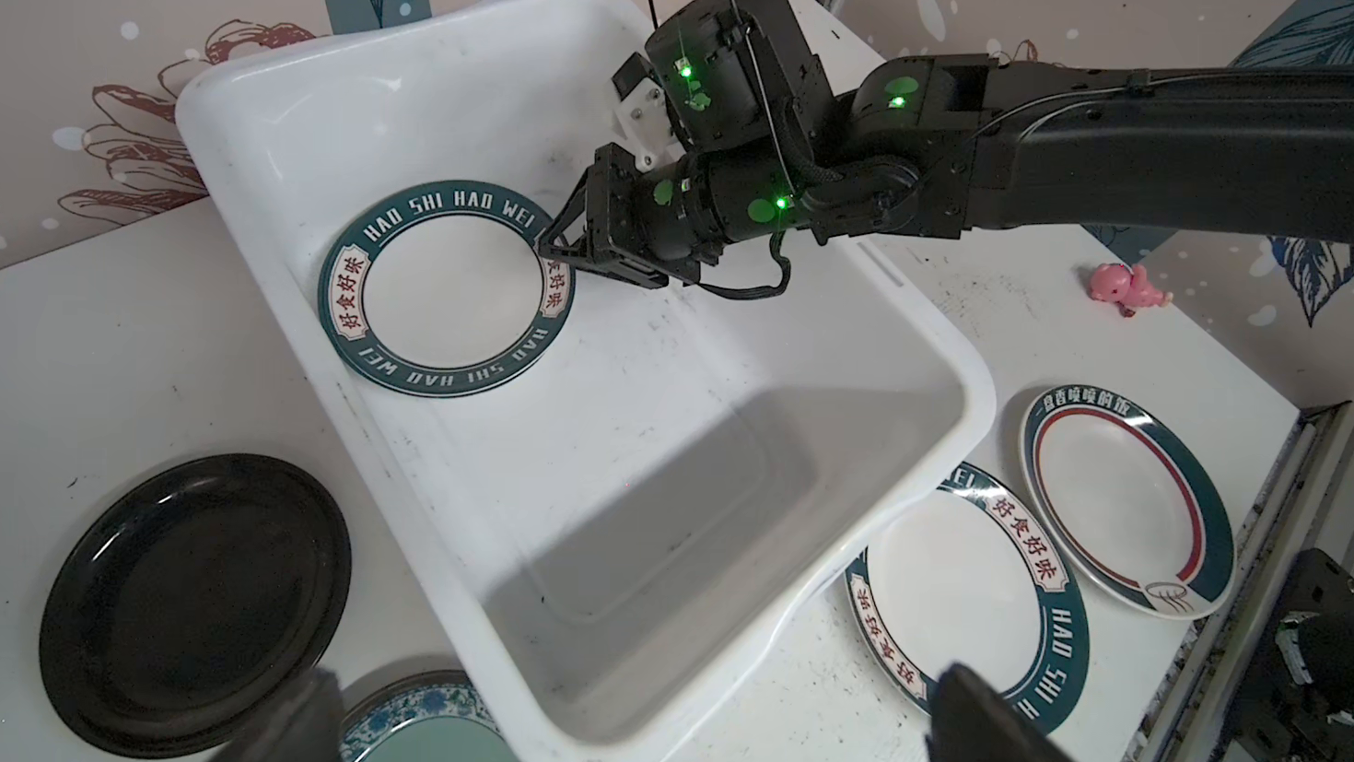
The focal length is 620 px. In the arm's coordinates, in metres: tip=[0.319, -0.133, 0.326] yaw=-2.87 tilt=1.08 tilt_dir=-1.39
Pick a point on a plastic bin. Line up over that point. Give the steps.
Plastic bin: pixel (622, 507)
Where the gripper would land: (553, 758)
Gap right in the image ≈ 0.048 m
Gap up in the image ≈ 0.142 m
Image right, in the arm's axes = (cos(yaw), sin(yaw)) = (cos(-2.87), sin(-2.87)) = (-0.963, -0.268)
Image up, in the arm's axes = (-sin(yaw), cos(yaw)) = (0.268, -0.963)
Move = gap right × image right + gap up × image up = 0.048 × (-0.963, -0.268) + 0.142 × (0.268, -0.963) = (-0.008, -0.150) m
Goal = tip + move = (0.319, -0.133) + (-0.008, -0.150) = (0.311, -0.283) m
Length of the move = √((-0.008)² + (-0.150)²) = 0.150 m
Lined up to begin with (within 0.02 m)? 0.150 ≥ 0.02, so no
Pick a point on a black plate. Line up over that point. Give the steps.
Black plate: pixel (198, 595)
Where the gripper would land: (553, 758)
Gap right in the image ≈ -0.199 m
Gap up in the image ≈ 0.080 m
Image right, in the arm's axes = (cos(yaw), sin(yaw)) = (cos(-2.87), sin(-2.87)) = (-0.963, -0.268)
Image up, in the arm's axes = (-sin(yaw), cos(yaw)) = (0.268, -0.963)
Move = gap right × image right + gap up × image up = -0.199 × (-0.963, -0.268) + 0.080 × (0.268, -0.963) = (0.213, -0.024) m
Goal = tip + move = (0.319, -0.133) + (0.213, -0.024) = (0.532, -0.157) m
Length of the move = √(0.213² + (-0.024)²) = 0.214 m
Lined up to begin with (within 0.02 m)? 0.214 ≥ 0.02, so no
